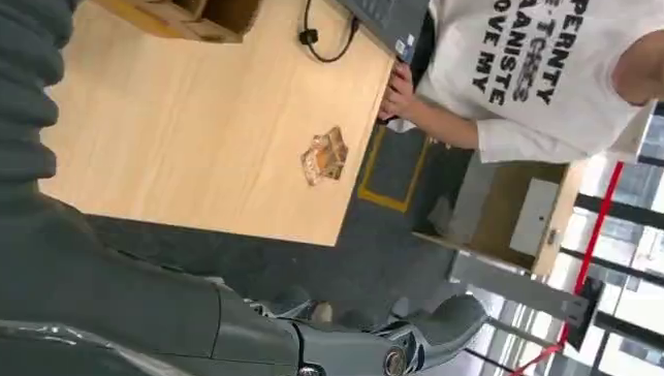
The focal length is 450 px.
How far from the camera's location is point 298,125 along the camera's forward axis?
62.4cm

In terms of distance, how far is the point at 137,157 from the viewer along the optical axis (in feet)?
1.482

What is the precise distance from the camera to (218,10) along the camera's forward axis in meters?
0.360

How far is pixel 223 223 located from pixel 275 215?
0.294 ft

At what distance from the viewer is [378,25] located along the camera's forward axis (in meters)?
0.690

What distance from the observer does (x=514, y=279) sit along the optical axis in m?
3.032

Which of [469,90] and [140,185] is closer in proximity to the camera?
[140,185]

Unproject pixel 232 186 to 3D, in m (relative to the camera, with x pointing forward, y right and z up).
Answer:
(0.560, -0.122, 0.001)

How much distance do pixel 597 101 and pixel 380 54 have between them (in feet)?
1.445

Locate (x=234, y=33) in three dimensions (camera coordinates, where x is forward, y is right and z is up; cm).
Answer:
(34.2, -7.2, 11.6)

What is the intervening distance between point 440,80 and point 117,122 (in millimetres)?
720

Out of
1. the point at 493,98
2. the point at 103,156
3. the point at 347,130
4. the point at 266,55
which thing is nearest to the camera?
the point at 103,156

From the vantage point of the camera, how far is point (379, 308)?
2643 mm

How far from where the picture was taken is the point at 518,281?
301.2cm

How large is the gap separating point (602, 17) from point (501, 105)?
23.5 cm

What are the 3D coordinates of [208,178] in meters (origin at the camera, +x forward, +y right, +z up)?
(0.526, -0.143, 0.011)

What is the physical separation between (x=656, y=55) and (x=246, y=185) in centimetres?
71.9

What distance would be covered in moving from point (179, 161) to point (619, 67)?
0.778 metres

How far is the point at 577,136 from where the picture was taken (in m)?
0.876

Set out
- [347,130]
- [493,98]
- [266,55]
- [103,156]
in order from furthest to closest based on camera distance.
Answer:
[493,98], [347,130], [266,55], [103,156]

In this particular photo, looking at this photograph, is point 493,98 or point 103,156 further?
point 493,98

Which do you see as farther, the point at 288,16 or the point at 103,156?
the point at 288,16

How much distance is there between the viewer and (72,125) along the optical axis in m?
0.398
